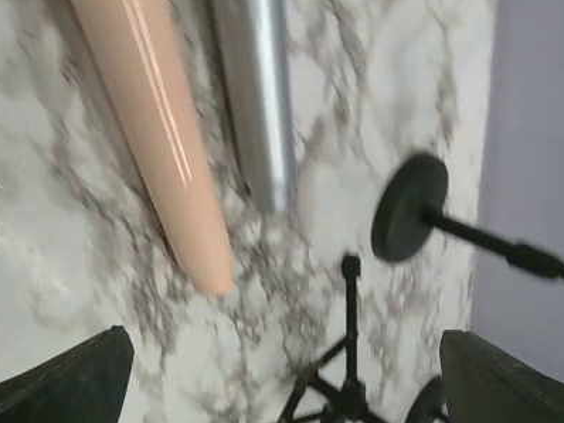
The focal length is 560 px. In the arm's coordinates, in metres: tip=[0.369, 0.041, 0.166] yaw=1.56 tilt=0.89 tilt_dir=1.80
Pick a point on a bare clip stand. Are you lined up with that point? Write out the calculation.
Bare clip stand: pixel (408, 214)
Going straight down, the gripper lands at: (7, 168)
Error right in the picture ≈ 0.303 m
Error up in the picture ≈ -0.166 m
Picture right, in the arm's axes = (cos(yaw), sin(yaw)) = (cos(1.56), sin(1.56)) = (0.011, 1.000)
Picture up, in the arm's axes = (-sin(yaw), cos(yaw)) = (-1.000, 0.011)
Move = error right × picture right + error up × picture up = 0.303 × (0.011, 1.000) + (-0.166) × (-1.000, 0.011) = (0.169, 0.301) m
Goal = tip + move = (0.369, 0.041) + (0.169, 0.301) = (0.538, 0.342) m
Distance to move = √(0.169² + 0.301²) = 0.345 m
Lined up (within 0.02 m)? 0.345 ≥ 0.02, so no
